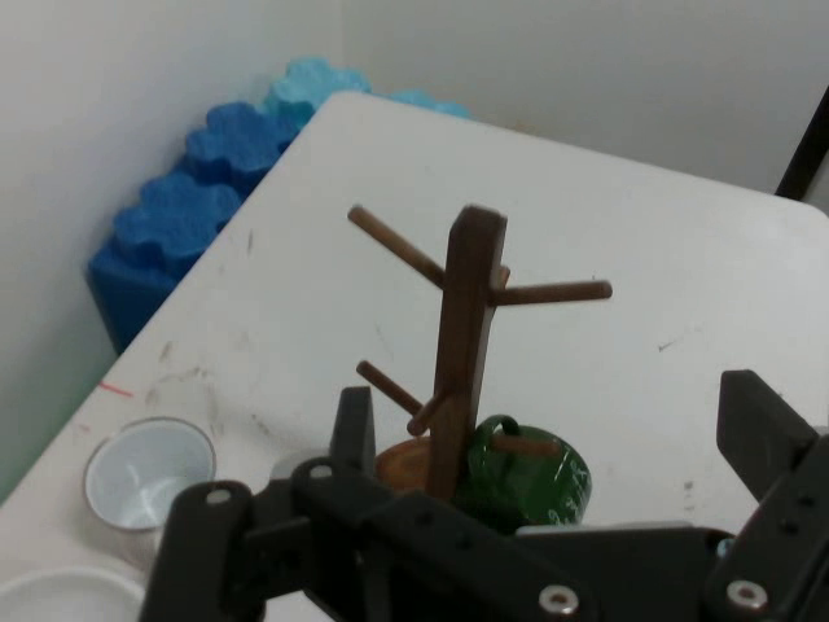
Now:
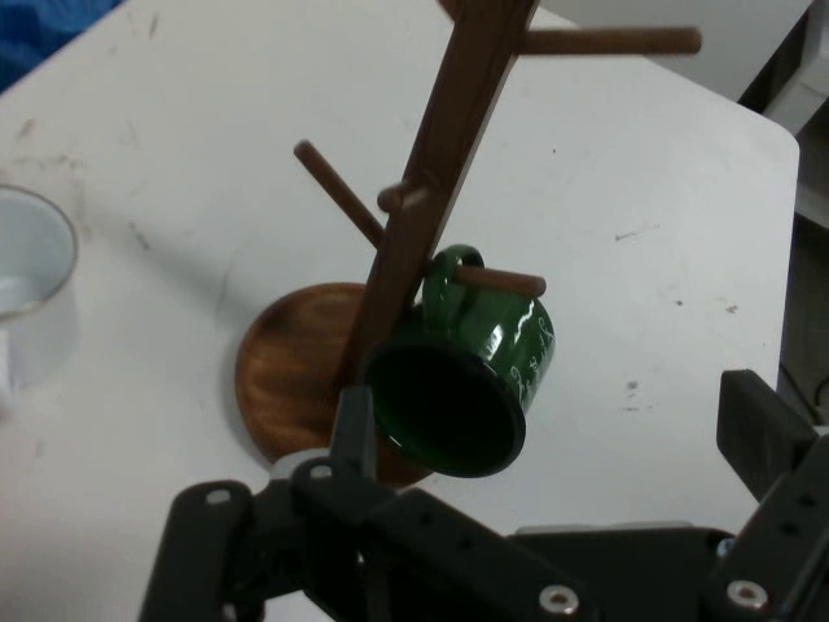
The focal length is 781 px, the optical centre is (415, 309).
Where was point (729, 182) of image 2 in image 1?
[765, 271]
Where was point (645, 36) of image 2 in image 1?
[569, 293]
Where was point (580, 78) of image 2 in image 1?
[612, 201]
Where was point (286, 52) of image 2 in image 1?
[355, 239]
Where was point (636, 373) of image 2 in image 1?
[690, 474]
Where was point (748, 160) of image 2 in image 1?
[782, 245]
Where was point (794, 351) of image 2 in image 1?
out of view
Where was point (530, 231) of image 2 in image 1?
[579, 356]
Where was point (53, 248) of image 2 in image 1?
[198, 453]
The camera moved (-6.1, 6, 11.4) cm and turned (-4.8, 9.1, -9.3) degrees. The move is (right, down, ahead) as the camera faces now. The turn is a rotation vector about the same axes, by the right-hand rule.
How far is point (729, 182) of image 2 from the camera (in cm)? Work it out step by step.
Same point in image 1: (765, 271)
Lens distortion: small
With the camera's turn undone = (765, 271) rotated by (4.8, -9.1, 9.3) degrees = (633, 254)
Disparity in x = 633 - 729 = -96 px
Pixels from centre = 633 - 415 = 218 px
Depth = (focal length · move right - pixels from centre · move ahead) / disparity = (781 · (-6.1) - 218 · 11.4) / (-96) = (-4764.1 - 2485.2) / (-96) = -7249.3 / (-96) = 75.5 cm
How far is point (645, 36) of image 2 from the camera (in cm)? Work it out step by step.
Same point in image 1: (569, 293)
Lens distortion: small
With the camera's turn undone = (569, 293) rotated by (4.8, -9.1, 9.3) degrees = (450, 243)
Disparity in y = 243 - 36 = 207 px
Pixels from centre = 243 - 309 = -66 px
Depth = (focal length · move down - pixels from centre · move ahead) / disparity = (781 · 6 - (-66) · 11.4) / 207 = (4686 - (-752.4)) / 207 = 5438.4 / 207 = 26.3 cm
